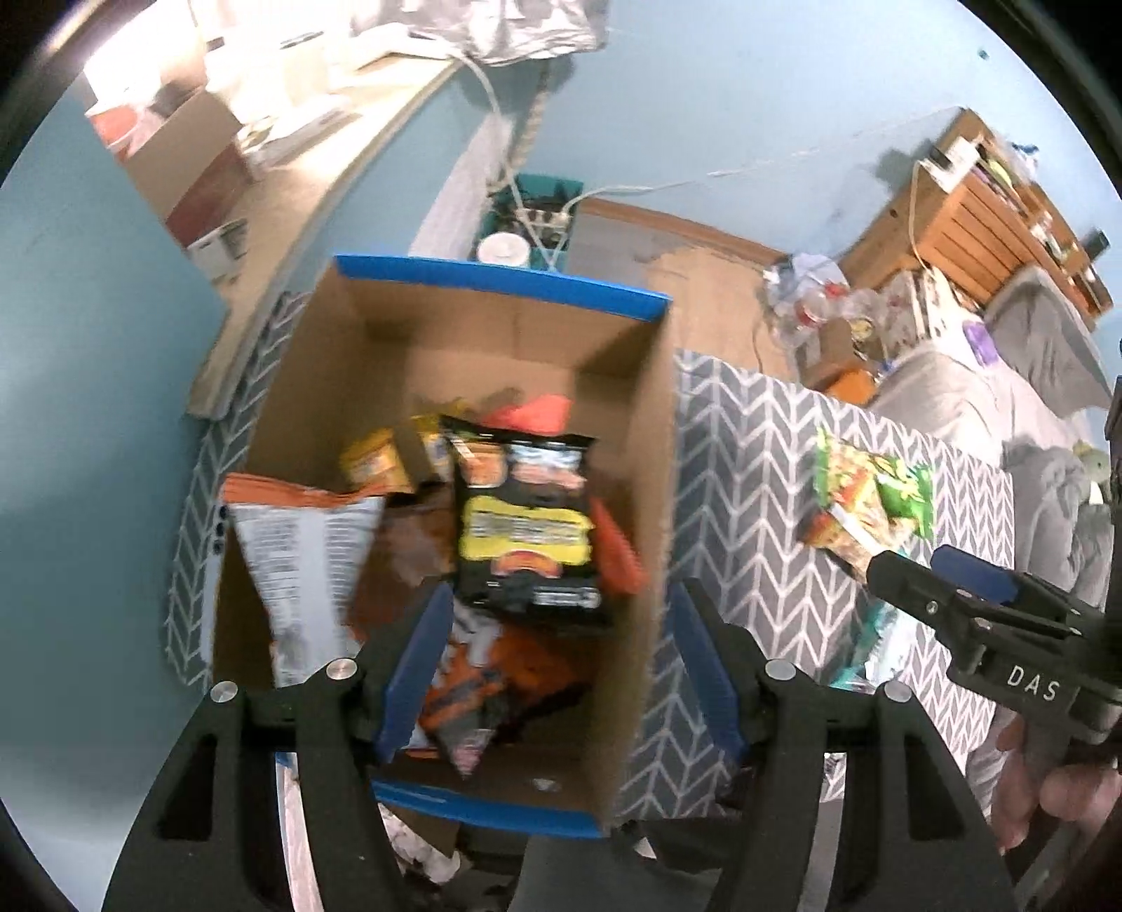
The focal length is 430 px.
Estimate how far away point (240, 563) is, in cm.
19.1
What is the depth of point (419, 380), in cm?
32.6
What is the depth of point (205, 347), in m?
0.28
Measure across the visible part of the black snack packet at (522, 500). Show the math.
Real size ≈ 9.7 cm
Opposite edges: (517, 431), (532, 620)
Size in pixels = √((532 - 517)² + (620 - 431)²) = 190 px
